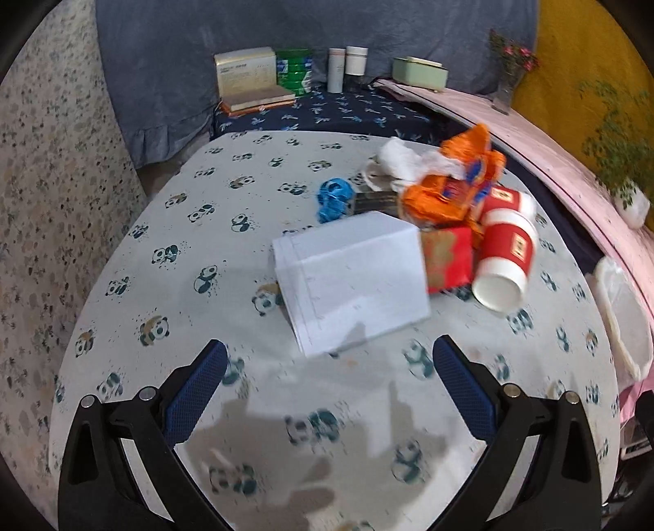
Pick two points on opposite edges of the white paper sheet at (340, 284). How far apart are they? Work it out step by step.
Real span ≈ 10.9 cm
Opposite edges: (284, 301), (422, 260)
Span in pixels = √((422 − 284)² + (301 − 260)²) = 144 px
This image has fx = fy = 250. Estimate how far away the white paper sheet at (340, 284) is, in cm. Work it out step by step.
Depth = focal length × real span / span in pixels = 250 × 10.9 / 144 = 18.9 cm
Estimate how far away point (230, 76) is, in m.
0.602
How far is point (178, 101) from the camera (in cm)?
56.8
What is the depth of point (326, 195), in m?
0.271
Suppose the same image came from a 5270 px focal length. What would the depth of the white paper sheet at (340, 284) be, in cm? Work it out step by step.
Depth = focal length × real span / span in pixels = 5270 × 10.9 / 144 = 398.9 cm
